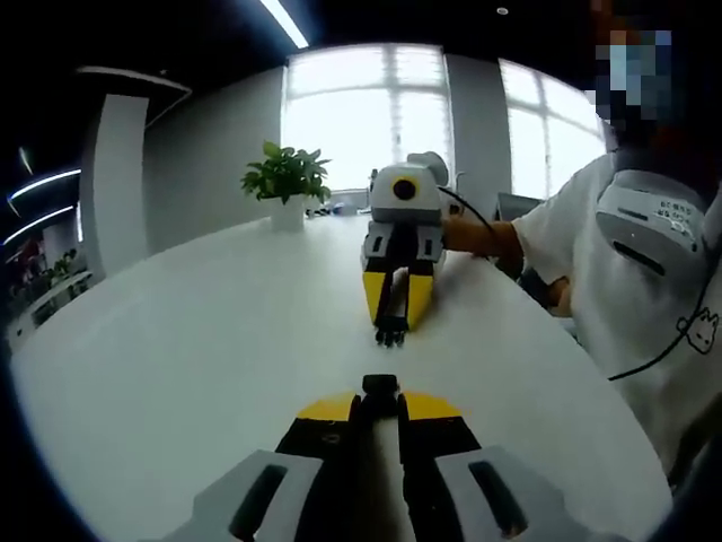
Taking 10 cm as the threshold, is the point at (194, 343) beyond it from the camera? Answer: Yes.
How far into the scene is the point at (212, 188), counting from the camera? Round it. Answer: About 219 cm.
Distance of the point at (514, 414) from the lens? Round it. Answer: About 11 cm.
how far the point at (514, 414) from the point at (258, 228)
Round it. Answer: About 112 cm.
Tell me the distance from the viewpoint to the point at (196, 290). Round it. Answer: About 31 cm.
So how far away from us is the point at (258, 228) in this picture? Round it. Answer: About 99 cm.
